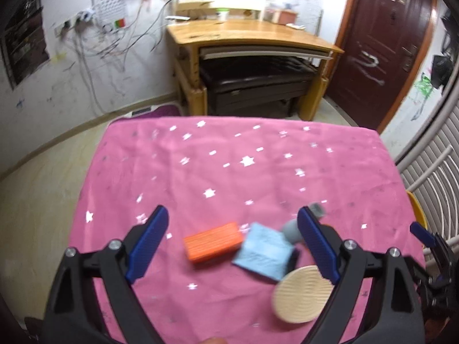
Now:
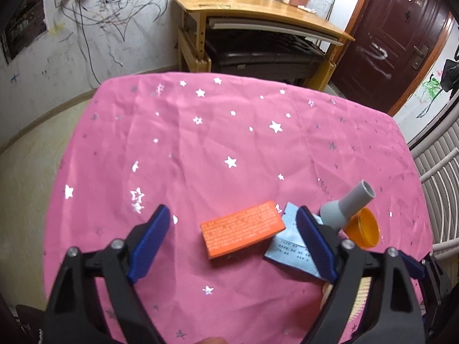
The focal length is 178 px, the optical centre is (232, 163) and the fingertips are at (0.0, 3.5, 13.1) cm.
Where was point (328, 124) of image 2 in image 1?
[298, 151]
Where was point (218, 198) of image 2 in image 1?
[200, 220]
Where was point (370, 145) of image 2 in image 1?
[342, 163]
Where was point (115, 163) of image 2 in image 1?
[124, 196]
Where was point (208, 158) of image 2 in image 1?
[192, 190]
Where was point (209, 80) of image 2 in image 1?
[195, 124]
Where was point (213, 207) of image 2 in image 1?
[196, 226]
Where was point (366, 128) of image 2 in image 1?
[340, 148]
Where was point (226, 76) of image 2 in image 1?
[209, 118]
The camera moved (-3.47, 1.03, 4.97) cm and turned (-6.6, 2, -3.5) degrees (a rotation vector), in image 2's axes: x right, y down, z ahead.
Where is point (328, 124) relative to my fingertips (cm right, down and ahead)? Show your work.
In image 1: (298, 151)
Lens distortion: too large to triangulate
Estimated depth ~ 21.0 cm
Right of the camera ~ 13.0 cm
Down from the camera ~ -5.3 cm
From the fingertips = (right, down, depth) - fingertips = (13.0, -5.3, 21.0) - (0.0, 3.5, 13.1) = (13.0, -8.8, 7.9) cm
If I closed now, would that point be between the fingertips? no
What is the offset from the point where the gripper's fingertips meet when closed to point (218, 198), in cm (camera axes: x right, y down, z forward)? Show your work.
In image 1: (200, 220)
Lens distortion: too large to triangulate
Estimated depth ~ 14.2 cm
Right of the camera = (x - centre x) * depth / focal length = (218 - 232) * 14.2 / 178 = -1.1 cm
Down from the camera = (y - centre y) * depth / focal length = (198 - 163) * 14.2 / 178 = 2.8 cm
From the fingertips = (right, down, depth) - fingertips = (-1.1, 2.8, 14.2) - (0.0, 3.5, 13.1) = (-1.1, -0.7, 1.1) cm
If I closed now, would that point be between the fingertips? maybe
